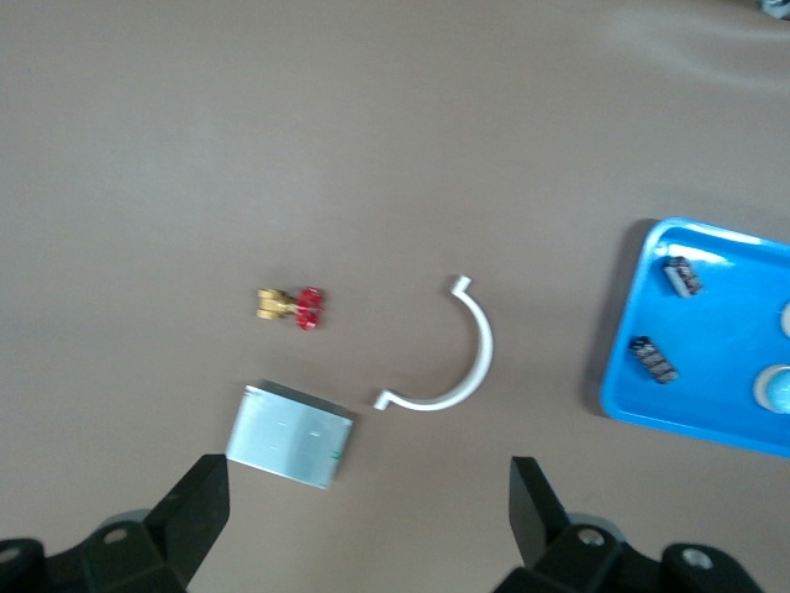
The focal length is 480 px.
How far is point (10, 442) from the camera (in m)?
0.61
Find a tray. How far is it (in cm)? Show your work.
Location: (727, 325)
Endpoints: (691, 436), (737, 232)
Apparent span = √((737 − 691)² + (436 − 232)²) = 209 px
Real span ≈ 26.3 cm
Distance from the camera = focal length × real span ÷ apparent span = 480 × 26.3 ÷ 209 = 60.4 cm
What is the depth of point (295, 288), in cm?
59.9
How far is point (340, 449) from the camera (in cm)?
59.1
